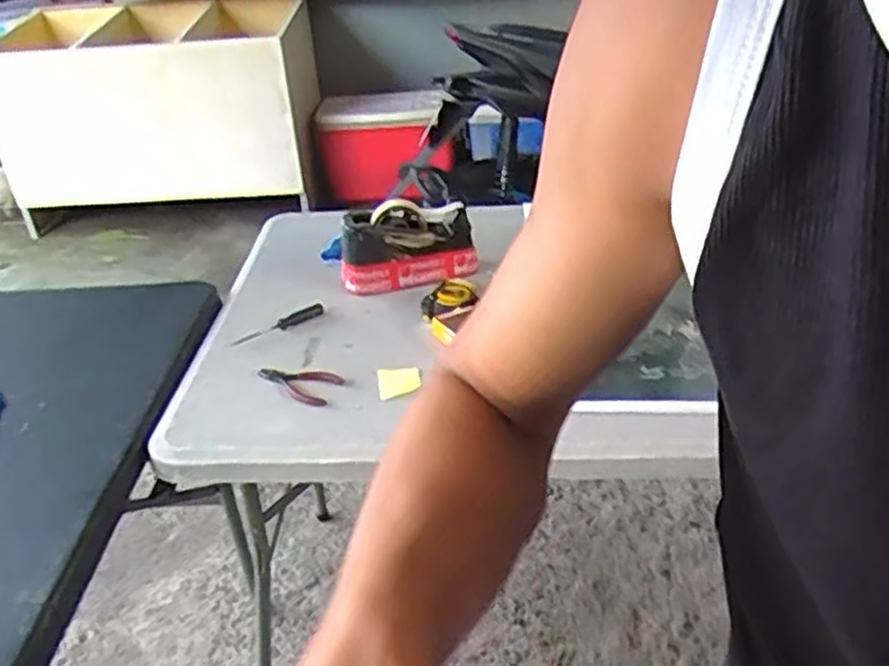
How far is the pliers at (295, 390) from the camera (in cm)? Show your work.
Opposite edges: (259, 376), (345, 380)
Physical size across the line of sight ≈ 10.6 cm
Size in the image = √((345 − 259)² + (380 − 376)²) = 86 px
Focal length ≈ 750 px
Depth = focal length × physical size ÷ size in the image = 750 × 10.6 ÷ 86 = 92.4 cm
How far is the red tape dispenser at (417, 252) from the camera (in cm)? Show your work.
Opposite edges: (341, 255), (472, 230)
Physical size across the line of sight ≈ 20.2 cm
Size in the image = √((472 − 341)² + (255 − 230)²) = 133 px
Depth = focal length × physical size ÷ size in the image = 750 × 20.2 ÷ 133 = 113.9 cm
